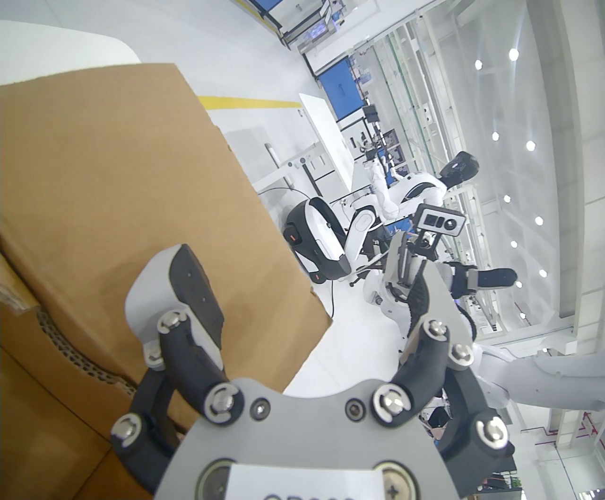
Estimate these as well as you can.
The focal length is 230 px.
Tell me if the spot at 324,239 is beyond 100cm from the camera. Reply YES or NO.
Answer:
YES
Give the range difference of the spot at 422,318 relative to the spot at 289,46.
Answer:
-407cm
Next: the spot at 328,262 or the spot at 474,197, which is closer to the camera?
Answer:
the spot at 328,262
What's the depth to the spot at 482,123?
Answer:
491cm
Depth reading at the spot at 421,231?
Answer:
35cm
